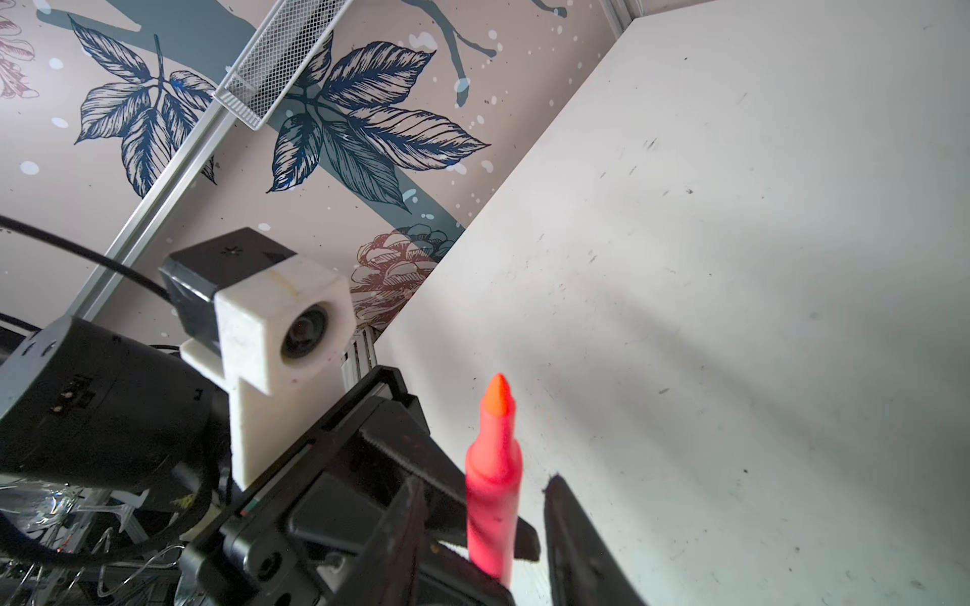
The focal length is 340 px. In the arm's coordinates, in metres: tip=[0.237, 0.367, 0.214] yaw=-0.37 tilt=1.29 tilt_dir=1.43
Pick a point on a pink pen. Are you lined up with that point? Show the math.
Pink pen: at (493, 461)
Where the gripper would land if lowered vertically: (682, 568)
Offset right in the image ≈ 0.014 m, after correcting for the viewing angle (in raw pixels, the point is left of the landing spot)
Offset up in the image ≈ 0.001 m
Image right, in the arm's axes = (cos(yaw), sin(yaw)) = (cos(-0.37), sin(-0.37)) = (0.932, -0.362)
Image up, in the arm's axes = (-sin(yaw), cos(yaw)) = (0.362, 0.932)
Move = offset right × image right + offset up × image up = 0.014 × (0.932, -0.362) + 0.001 × (0.362, 0.932) = (0.013, -0.004) m
Target = tip + move = (0.237, 0.367) + (0.013, -0.004) = (0.250, 0.363) m
Distance to move = √(0.013² + (-0.004)²) = 0.014 m
Lined up (within 0.02 m)? 0.014 < 0.02, so yes
